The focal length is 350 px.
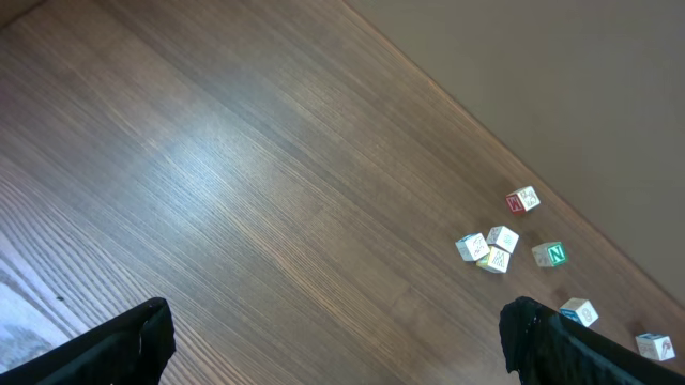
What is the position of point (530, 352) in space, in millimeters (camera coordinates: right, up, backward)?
(46, -40, -86)

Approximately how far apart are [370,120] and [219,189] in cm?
24.4

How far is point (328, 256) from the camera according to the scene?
0.475 metres

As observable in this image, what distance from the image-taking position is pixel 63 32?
469mm

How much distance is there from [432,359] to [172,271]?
0.362m

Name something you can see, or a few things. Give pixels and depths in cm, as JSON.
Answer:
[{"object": "loose cubes", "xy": [501, 245], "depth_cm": 50.0}, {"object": "table", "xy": [214, 160], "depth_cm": 47.2}]

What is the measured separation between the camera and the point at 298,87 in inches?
20.55

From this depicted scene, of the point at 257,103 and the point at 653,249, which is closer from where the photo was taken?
the point at 257,103

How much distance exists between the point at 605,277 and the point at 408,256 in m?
0.343

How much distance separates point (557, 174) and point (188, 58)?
59.3 centimetres

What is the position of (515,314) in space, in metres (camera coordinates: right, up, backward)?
(0.047, -0.033, -0.094)

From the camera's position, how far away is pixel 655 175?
18.10 inches

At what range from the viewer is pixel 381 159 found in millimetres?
524

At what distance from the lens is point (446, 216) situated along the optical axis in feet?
1.724

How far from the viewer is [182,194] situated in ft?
1.489

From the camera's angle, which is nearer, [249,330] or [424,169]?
[249,330]

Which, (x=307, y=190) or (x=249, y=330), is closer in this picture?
(x=249, y=330)

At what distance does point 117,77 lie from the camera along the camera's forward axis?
1.543 ft
